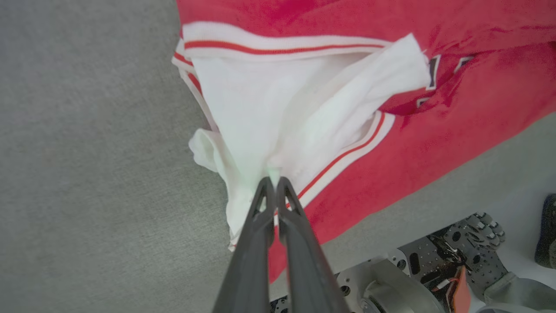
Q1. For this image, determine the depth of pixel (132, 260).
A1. ~18.5 cm

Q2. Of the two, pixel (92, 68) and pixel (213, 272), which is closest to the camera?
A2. Pixel (92, 68)

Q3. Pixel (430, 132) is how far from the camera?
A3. ~19.1 cm

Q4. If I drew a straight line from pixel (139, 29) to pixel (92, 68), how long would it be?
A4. ~4.8 cm

